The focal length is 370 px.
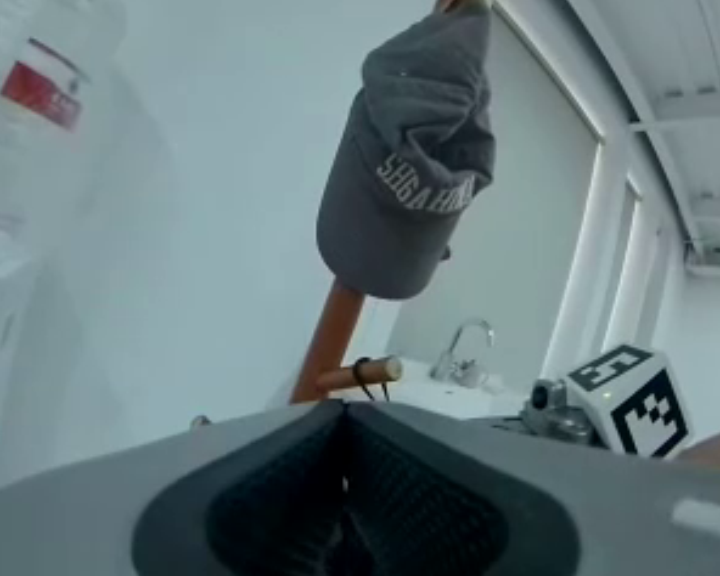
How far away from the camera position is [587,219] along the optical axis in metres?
2.366

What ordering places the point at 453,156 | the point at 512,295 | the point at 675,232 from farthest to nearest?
the point at 675,232, the point at 512,295, the point at 453,156

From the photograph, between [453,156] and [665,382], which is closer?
[665,382]

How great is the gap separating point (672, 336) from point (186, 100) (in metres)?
5.419

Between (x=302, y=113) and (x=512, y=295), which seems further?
(x=512, y=295)

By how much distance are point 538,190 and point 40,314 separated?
220.9 cm

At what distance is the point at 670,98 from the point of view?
199.2cm

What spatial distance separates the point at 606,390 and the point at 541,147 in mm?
2059

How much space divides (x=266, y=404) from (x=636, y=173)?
3322 millimetres

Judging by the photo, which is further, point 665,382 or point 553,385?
point 553,385

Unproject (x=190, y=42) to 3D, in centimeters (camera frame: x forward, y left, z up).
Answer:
(72.6, 42.1, 59.7)

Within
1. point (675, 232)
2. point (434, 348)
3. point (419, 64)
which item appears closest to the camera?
point (419, 64)

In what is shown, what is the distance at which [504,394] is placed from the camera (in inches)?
61.06

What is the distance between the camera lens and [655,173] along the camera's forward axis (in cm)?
275.9

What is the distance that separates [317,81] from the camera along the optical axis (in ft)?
3.076

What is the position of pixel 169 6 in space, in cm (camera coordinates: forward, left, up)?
(67.1, 47.4, 68.1)

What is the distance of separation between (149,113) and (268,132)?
308mm

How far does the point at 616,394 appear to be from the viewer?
0.199m

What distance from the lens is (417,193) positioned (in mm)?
250

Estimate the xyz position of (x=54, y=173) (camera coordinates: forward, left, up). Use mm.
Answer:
(561, 595, 202)

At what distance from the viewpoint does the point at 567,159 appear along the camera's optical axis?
2.079 metres

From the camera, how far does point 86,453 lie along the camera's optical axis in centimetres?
78.2

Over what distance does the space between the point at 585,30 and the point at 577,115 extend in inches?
22.89
